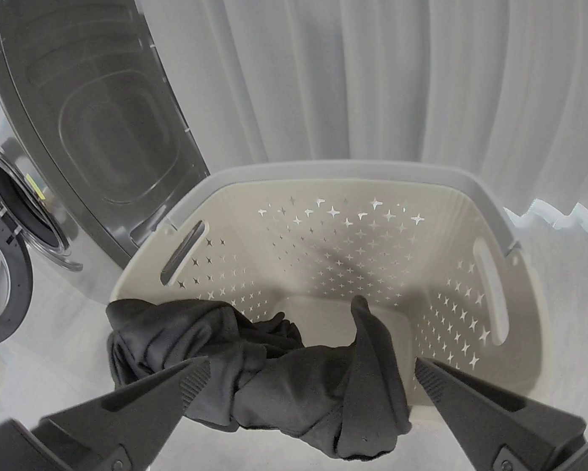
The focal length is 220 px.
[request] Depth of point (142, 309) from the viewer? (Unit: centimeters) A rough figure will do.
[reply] It's roughly 17 cm from the lens.
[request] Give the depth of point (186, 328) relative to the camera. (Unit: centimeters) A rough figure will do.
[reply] I'd say 16 cm.
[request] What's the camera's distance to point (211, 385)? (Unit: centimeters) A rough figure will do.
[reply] About 13 cm.
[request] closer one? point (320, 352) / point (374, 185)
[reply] Point (320, 352) is closer to the camera.
